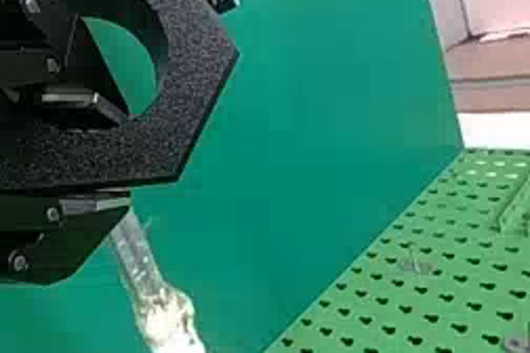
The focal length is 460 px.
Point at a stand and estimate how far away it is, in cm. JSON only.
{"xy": [171, 322], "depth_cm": 33.5}
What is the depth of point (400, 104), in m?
1.03
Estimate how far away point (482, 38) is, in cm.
271.6
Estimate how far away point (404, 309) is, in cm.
77.5
